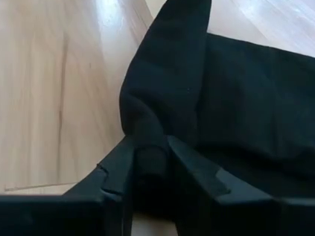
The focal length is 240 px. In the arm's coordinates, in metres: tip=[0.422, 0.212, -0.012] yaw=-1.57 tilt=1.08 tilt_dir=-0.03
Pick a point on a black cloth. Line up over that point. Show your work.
Black cloth: pixel (149, 153)
Spot straight below the gripper: (151, 144)
Error right in the image ≈ -0.003 m
Error up in the image ≈ -0.013 m
Image right, in the arm's axes = (cos(yaw), sin(yaw)) = (cos(-1.57), sin(-1.57)) = (0.001, -1.000)
Image up, in the arm's axes = (-sin(yaw), cos(yaw)) = (1.000, 0.001)
Move = error right × image right + error up × image up = -0.003 × (0.001, -1.000) + (-0.013) × (1.000, 0.001) = (-0.013, 0.003) m
New position = tip + move = (0.422, 0.212) + (-0.013, 0.003) = (0.409, 0.215) m
Length of the move = √((-0.013)² + 0.003²) = 0.013 m
Lined up already (within 0.02 m)? 0.013 < 0.02, so yes
